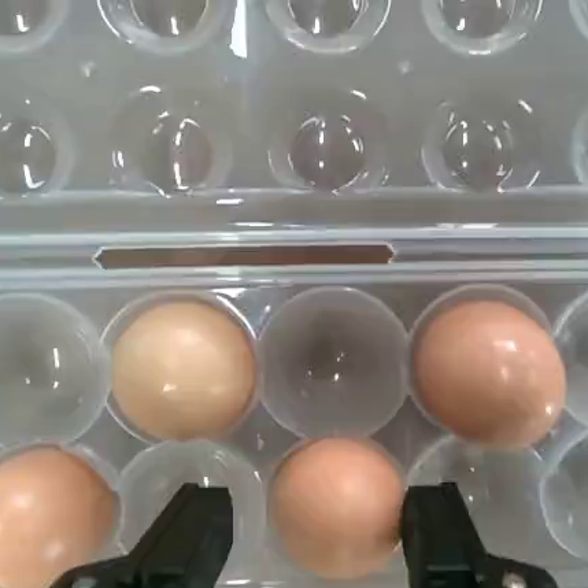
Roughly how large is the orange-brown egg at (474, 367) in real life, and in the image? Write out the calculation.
True size ≈ 4.6 cm
Edges: (414, 347), (563, 397)
Apparent size = √((563 − 414)² + (397 − 347)²) = 157 px
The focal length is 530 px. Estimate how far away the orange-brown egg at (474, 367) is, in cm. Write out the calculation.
Depth = focal length × true size / apparent size = 530 × 4.6 / 157 = 15.5 cm
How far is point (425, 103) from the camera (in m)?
0.165
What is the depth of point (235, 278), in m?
0.157
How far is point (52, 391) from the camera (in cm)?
17.0
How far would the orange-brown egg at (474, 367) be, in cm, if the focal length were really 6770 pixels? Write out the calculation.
Depth = focal length × true size / apparent size = 6770 × 4.6 / 157 = 198.4 cm
